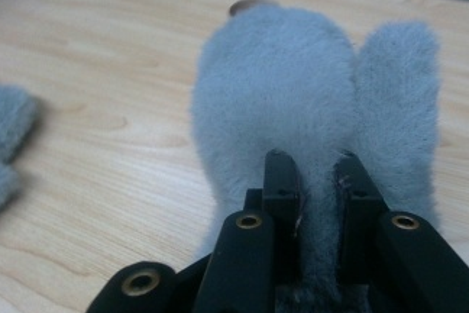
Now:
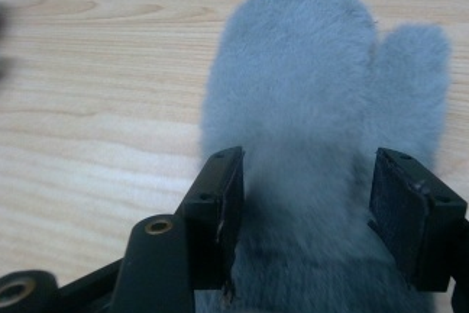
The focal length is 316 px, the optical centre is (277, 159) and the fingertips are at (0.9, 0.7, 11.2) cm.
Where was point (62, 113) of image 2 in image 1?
[59, 265]
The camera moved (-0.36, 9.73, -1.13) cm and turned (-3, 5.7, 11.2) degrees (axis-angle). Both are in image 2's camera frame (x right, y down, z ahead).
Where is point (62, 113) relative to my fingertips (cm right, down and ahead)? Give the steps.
Same point in image 1: (59, 265)
Lens distortion: small
Corrected for the turn = (59, 265) rotated by (3, -5.7, -11.2) degrees = (40, 299)
Shift in y = 299 - 113 = 186 px
Pixels from centre = 299 - 159 = 140 px
Depth = (focal length * move down - pixels from centre * move ahead) / shift = (316 * 9.73 - 140 * (-1.13)) / 186 = (3074.68 - (-158.2)) / 186 = 3232.88 / 186 = 17.4 cm
Right of the camera = (x - centre x) * depth / focal length = (62 - 277) * 17.4 / 316 = -11.8 cm
Down from the camera = (y - centre y) * depth / focal length = (113 - 159) * 17.4 / 316 = -2.5 cm
From the fingertips = (right, down, depth) - fingertips = (-11.8, -2.5, 17.4) - (0.9, 0.7, 11.2) = (-12.7, -3.2, 6.2) cm
Between the fingers? no
